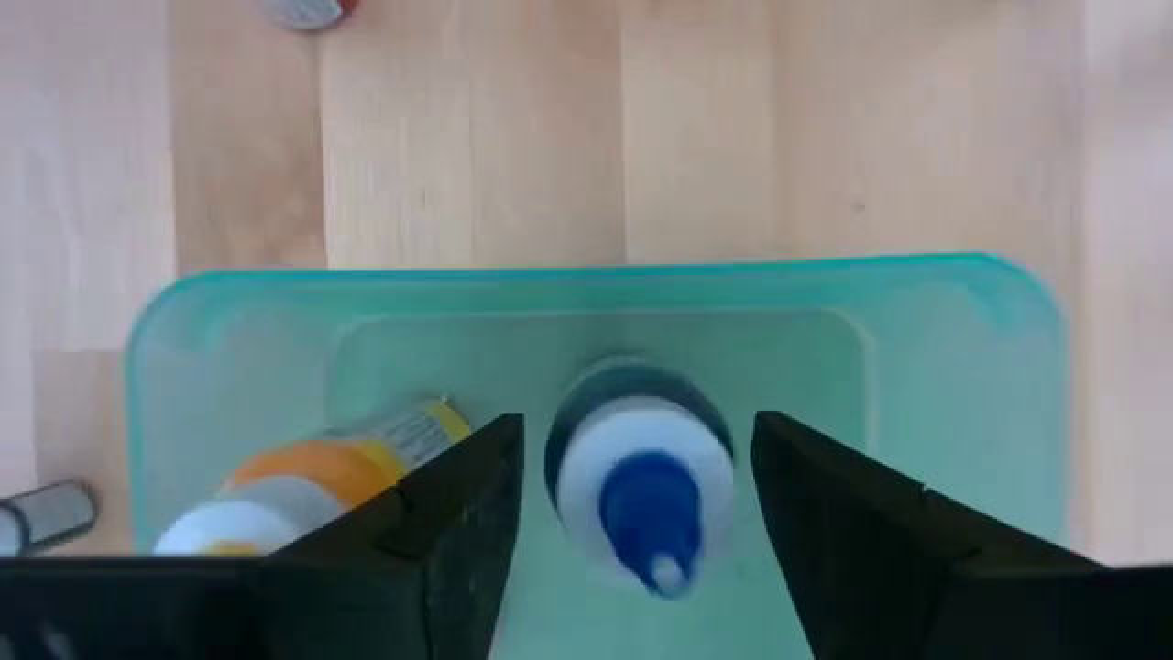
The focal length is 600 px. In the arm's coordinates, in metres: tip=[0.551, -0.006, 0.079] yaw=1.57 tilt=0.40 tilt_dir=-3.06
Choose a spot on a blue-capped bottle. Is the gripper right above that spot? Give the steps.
Blue-capped bottle: at (640, 494)
Where the gripper would land: (647, 439)
Offset right in the image ≈ -0.003 m
Offset up in the image ≈ -0.003 m
Image right, in the arm's axes = (cos(yaw), sin(yaw)) = (cos(1.57), sin(1.57)) = (0.001, 1.000)
Image up, in the arm's axes = (-sin(yaw), cos(yaw)) = (-1.000, 0.001)
Move = offset right × image right + offset up × image up = -0.003 × (0.001, 1.000) + (-0.003) × (-1.000, 0.001) = (0.003, -0.003) m
New position = tip + move = (0.551, -0.006) + (0.003, -0.003) = (0.554, -0.009) m
Length of the move = √(0.003² + (-0.003)²) = 0.004 m
Lined up (within 0.02 m)? 0.004 < 0.02, so yes
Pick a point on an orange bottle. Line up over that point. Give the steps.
Orange bottle: at (301, 486)
Where the gripper would land: (647, 439)
Offset right in the image ≈ -0.057 m
Offset up in the image ≈ -0.005 m
Image right, in the arm's axes = (cos(yaw), sin(yaw)) = (cos(1.57), sin(1.57)) = (0.001, 1.000)
Image up, in the arm's axes = (-sin(yaw), cos(yaw)) = (-1.000, 0.001)
Move = offset right × image right + offset up × image up = -0.057 × (0.001, 1.000) + (-0.005) × (-1.000, 0.001) = (0.005, -0.057) m
New position = tip + move = (0.551, -0.006) + (0.005, -0.057) = (0.556, -0.063) m
Length of the move = √(0.005² + (-0.057)²) = 0.057 m
Already lined up (within 0.02 m)? 0.057 ≥ 0.02, so no
